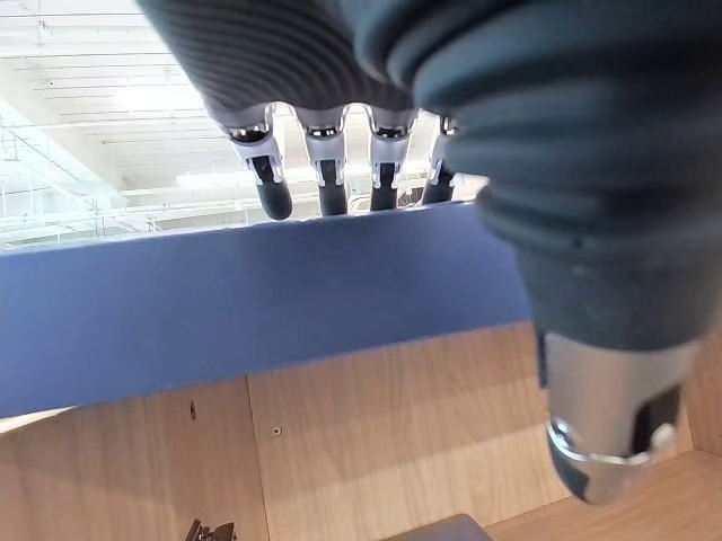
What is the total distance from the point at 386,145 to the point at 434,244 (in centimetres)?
4.0

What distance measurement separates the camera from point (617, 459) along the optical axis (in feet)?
0.216

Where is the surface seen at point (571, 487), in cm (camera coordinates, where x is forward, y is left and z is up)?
(7.8, -4.6, -4.7)

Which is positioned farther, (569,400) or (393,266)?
(393,266)

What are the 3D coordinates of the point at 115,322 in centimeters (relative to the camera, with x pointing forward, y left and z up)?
(9.2, 6.9, -1.1)

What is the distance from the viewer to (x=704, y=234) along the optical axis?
0.043 m

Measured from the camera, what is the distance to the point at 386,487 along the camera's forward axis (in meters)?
0.449

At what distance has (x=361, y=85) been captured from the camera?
7.9 cm

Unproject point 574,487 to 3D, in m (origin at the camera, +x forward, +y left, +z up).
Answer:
(0.078, -0.046, -0.047)

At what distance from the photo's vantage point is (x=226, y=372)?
0.385 feet

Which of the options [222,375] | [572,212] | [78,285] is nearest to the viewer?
[572,212]

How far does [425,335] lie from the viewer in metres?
0.124

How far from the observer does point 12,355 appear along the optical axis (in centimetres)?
8.5

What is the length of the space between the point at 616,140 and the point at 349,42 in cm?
4.8

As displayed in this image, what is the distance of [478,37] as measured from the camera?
0.051 metres

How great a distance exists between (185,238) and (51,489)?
0.115m

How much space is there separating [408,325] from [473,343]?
41.0 centimetres

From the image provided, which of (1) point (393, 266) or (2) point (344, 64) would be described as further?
(1) point (393, 266)

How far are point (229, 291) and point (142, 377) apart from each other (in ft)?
0.128

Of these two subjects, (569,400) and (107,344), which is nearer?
(569,400)

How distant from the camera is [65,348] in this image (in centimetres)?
9.1

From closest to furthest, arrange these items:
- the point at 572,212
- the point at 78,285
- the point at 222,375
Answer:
1. the point at 572,212
2. the point at 78,285
3. the point at 222,375
